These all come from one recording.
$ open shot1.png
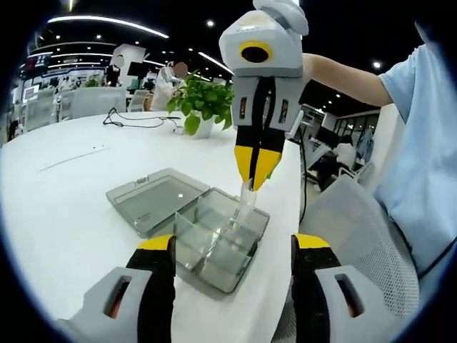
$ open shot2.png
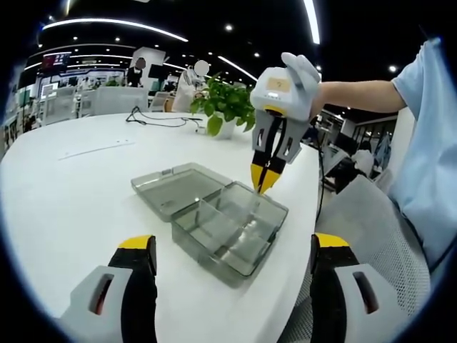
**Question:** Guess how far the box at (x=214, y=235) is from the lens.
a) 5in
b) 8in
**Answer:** b) 8in

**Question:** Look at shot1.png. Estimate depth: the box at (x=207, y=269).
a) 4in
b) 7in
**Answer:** b) 7in

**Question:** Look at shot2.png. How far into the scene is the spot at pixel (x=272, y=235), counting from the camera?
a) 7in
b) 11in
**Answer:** a) 7in

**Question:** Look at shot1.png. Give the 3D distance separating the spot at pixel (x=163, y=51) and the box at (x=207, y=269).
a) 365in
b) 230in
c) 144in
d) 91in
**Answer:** b) 230in

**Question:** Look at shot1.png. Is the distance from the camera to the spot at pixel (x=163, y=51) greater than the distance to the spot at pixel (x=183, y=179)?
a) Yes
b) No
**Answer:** a) Yes

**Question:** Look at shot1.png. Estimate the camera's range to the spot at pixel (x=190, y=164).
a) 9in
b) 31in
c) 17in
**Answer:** c) 17in

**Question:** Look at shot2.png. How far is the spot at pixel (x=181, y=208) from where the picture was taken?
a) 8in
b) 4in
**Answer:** a) 8in

